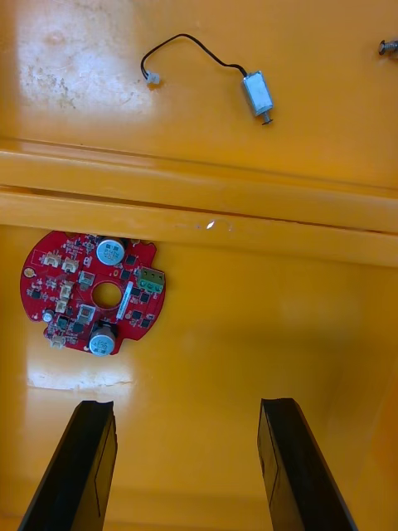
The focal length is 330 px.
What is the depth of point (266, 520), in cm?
28.2
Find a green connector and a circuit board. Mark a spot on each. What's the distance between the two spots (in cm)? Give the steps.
Green connector: at (151, 280), depth ~ 20.3 cm
Circuit board: at (60, 280), depth ~ 20.7 cm
Difference across the image ~ 5.9 cm
Depth difference = 20.7 - 20.3 = 0.4 cm
Distance = sqrt(difference across the image**2 + depth difference**2) = sqrt(5.9**2 + 0.4**2) = 5.9 cm
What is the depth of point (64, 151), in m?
0.189
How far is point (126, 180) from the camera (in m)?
0.141
